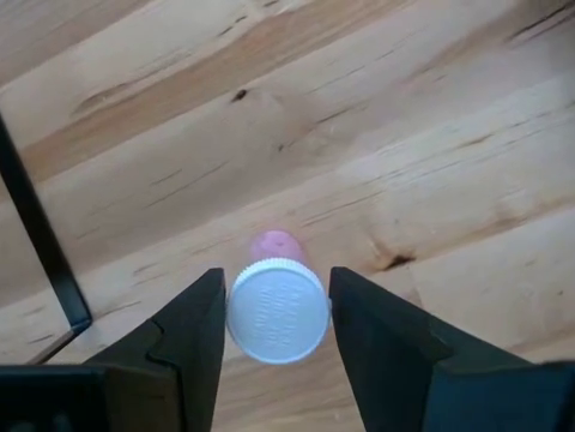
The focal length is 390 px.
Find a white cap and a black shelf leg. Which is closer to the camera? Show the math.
White cap: pixel (276, 315), depth ≈ 9.9 cm
Black shelf leg: pixel (12, 180), depth ≈ 17.5 cm
Depths: 9.9 < 17.5
Closer to the camera: white cap
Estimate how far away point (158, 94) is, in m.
0.163
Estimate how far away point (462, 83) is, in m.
0.145
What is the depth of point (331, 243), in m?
0.160
